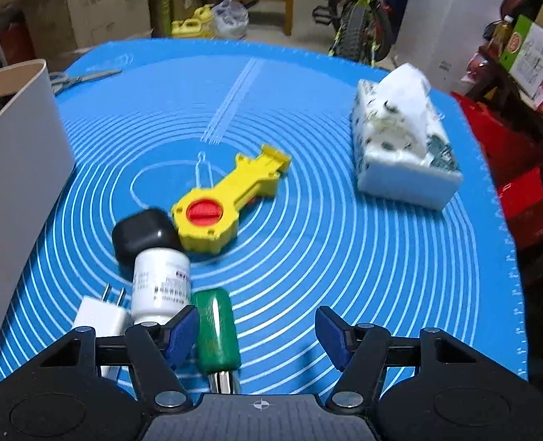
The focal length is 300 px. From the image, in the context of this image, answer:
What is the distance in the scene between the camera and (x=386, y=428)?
0.044 meters

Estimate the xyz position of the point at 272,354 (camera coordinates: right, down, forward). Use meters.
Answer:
(0.001, 0.085, 0.178)

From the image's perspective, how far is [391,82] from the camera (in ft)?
0.703

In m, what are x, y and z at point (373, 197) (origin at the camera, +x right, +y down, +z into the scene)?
(0.092, -0.022, 0.261)

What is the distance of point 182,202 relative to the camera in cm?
21.0

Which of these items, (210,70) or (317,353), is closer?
(317,353)

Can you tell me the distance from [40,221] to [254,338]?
20.2cm

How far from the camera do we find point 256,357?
0.176 meters

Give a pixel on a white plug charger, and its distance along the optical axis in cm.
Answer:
(100,316), 15.9 cm

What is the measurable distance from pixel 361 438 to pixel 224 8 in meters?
1.838

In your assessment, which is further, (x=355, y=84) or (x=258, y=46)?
(x=258, y=46)

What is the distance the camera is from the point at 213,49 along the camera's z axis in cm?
42.6

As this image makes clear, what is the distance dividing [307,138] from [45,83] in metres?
0.252

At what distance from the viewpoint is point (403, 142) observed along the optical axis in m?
0.231

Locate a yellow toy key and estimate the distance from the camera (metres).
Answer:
(227, 202), 0.214 metres

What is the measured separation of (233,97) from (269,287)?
23.9cm

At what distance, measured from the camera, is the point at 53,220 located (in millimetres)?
221

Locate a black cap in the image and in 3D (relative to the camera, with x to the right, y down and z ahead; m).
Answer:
[144,232], at (-0.088, 0.007, 0.196)

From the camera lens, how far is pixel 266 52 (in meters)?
0.424

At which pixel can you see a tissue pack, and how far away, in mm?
(400,150), 228 mm

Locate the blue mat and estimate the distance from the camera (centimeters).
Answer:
(364, 250), 22.8 centimeters

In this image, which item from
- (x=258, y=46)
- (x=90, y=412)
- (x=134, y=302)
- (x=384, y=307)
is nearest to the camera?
(x=90, y=412)
